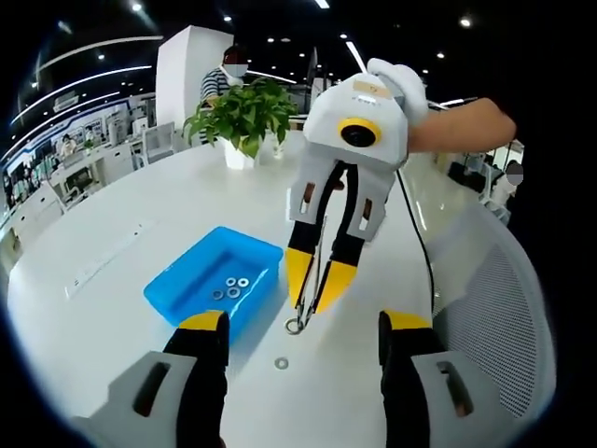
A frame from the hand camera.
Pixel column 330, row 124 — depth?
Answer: Somewhere near 113 mm.
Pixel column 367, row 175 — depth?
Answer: Somewhere near 153 mm.
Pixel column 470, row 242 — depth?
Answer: Somewhere near 270 mm.
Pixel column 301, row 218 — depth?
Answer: Somewhere near 154 mm.
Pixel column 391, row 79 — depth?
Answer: Somewhere near 101 mm.
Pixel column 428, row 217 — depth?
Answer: Somewhere near 2300 mm.
